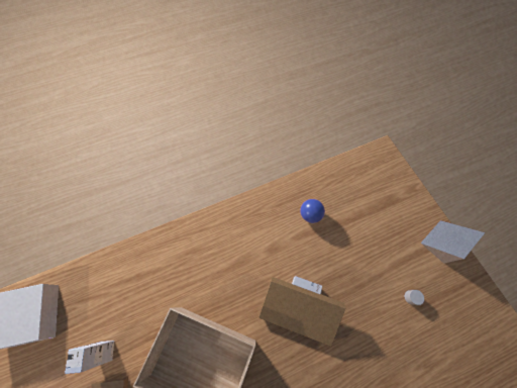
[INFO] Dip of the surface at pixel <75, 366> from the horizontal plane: 0 deg
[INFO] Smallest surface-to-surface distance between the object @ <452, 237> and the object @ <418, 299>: 10.0cm
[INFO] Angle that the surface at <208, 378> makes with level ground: 0 deg
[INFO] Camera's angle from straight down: 22 deg
